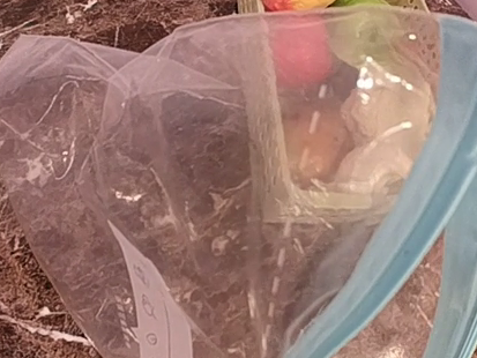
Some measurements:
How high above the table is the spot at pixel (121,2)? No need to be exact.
0cm
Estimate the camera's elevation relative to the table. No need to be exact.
29cm
